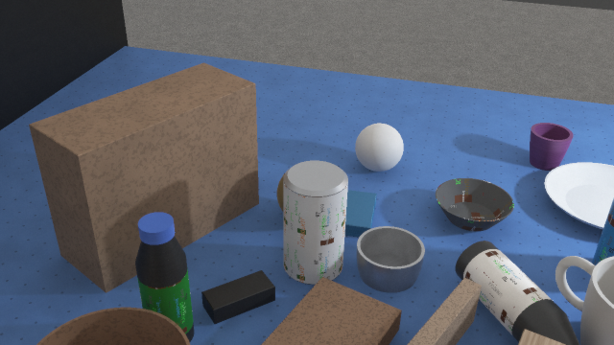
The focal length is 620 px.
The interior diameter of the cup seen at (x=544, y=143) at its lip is 5 cm.
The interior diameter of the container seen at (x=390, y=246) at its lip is 7 cm.
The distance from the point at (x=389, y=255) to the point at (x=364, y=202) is 9 cm.
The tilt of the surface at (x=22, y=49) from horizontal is 90 deg.
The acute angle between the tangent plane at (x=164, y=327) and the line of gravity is 1 deg.
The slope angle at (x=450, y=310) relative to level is 0 deg.
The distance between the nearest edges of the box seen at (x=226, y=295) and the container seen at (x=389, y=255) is 10 cm.
